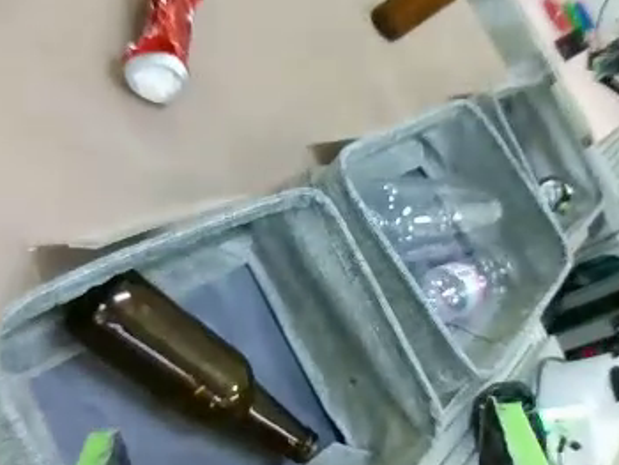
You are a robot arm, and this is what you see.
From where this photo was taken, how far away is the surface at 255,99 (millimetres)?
590
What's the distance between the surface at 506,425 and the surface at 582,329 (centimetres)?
224.7
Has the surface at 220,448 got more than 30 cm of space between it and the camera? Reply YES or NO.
YES
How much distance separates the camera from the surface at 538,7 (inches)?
81.4
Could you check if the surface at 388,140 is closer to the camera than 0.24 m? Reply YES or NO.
NO
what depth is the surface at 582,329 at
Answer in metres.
2.149
